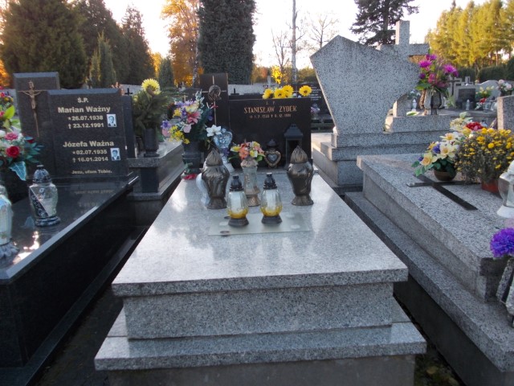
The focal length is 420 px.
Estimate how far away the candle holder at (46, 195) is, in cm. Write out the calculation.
Edges: (40, 164), (46, 226)
Actual span ~ 29.9 cm
Span in the image = sqrt((46 - 40)**2 + (226 - 164)**2) = 62 px
Distance from the camera = focal length * actual span / span in the image = 420 * 29.9 / 62 = 202.5 cm
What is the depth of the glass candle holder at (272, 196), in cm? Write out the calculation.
Edges: (270, 172), (270, 225)
Actual span ~ 23.2 cm
Span in the image = 225 - 172 = 53 px
Distance from the camera = focal length * actual span / span in the image = 420 * 23.2 / 53 = 183.8 cm
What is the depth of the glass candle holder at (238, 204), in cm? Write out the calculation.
Edges: (235, 174), (240, 227)
Actual span ~ 25.0 cm
Span in the image = sqrt((240 - 235)**2 + (227 - 174)**2) = 53 px
Distance from the camera = focal length * actual span / span in the image = 420 * 25.0 / 53 = 198.1 cm
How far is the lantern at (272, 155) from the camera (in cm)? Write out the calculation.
Edges: (267, 142), (277, 166)
Actual span ~ 18.2 cm
Span in the image = sqrt((277 - 267)**2 + (166 - 142)**2) = 26 px
Distance from the camera = focal length * actual span / span in the image = 420 * 18.2 / 26 = 294.0 cm
